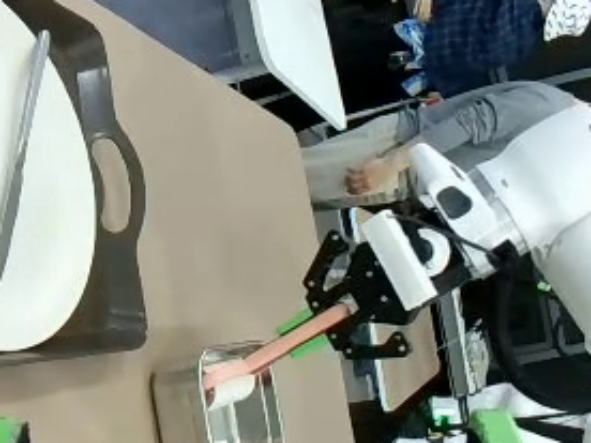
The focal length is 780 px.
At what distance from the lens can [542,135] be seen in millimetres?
642

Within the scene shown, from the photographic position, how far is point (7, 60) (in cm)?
53.6

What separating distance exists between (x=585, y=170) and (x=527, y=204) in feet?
0.196

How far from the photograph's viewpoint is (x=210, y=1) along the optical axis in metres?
3.264

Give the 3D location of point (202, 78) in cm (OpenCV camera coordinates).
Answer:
(-11.5, -17.9, 95.5)

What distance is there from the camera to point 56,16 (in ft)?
1.961

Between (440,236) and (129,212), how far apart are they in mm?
262

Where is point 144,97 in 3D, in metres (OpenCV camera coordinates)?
(-0.153, -0.127, 0.778)

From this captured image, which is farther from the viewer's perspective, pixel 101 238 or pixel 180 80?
pixel 180 80

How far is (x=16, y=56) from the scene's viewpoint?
546mm

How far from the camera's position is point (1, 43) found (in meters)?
0.531

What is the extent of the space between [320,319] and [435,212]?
148mm

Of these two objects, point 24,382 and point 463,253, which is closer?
point 24,382

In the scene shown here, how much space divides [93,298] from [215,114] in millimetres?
421

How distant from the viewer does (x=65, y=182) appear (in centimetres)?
57.3

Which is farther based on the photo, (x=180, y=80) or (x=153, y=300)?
(x=180, y=80)

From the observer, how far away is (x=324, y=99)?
165.4cm

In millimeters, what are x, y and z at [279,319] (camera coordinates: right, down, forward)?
(-21, 130, 1024)

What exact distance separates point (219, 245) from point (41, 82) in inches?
14.16

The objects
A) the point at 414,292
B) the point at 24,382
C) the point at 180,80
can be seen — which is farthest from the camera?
the point at 180,80

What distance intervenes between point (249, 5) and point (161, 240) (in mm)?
726

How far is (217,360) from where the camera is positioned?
2.268 feet

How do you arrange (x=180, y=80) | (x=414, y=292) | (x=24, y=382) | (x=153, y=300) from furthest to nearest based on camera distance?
(x=180, y=80) > (x=153, y=300) > (x=414, y=292) > (x=24, y=382)
